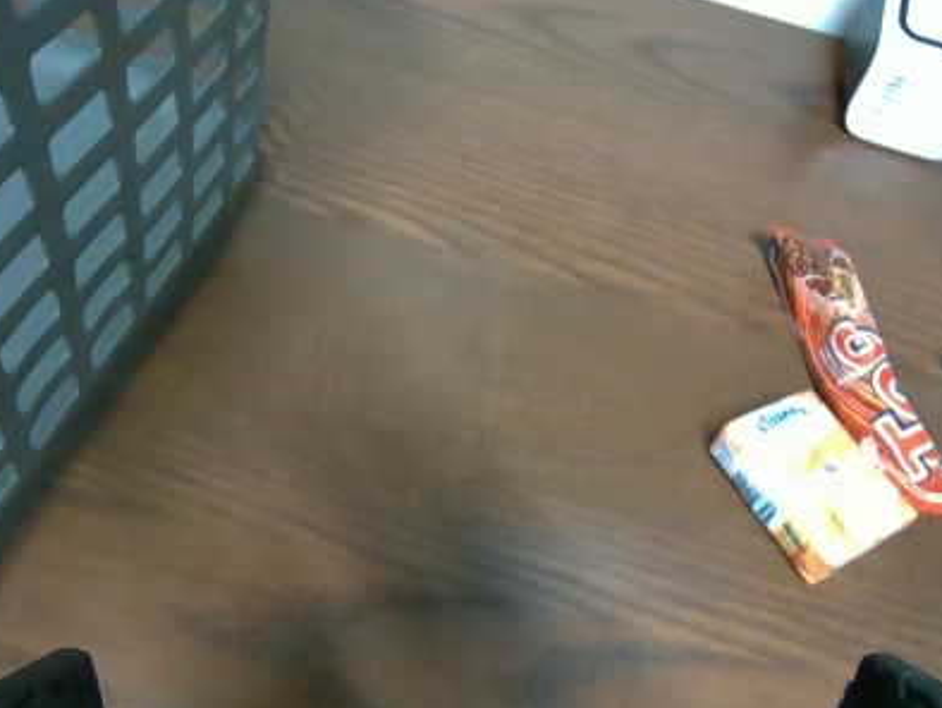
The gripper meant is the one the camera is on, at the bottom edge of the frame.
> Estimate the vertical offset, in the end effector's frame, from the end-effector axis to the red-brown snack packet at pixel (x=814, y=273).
down 0.038m
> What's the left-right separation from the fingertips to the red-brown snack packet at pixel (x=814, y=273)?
right 0.184m
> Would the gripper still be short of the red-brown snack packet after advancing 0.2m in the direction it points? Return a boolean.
true
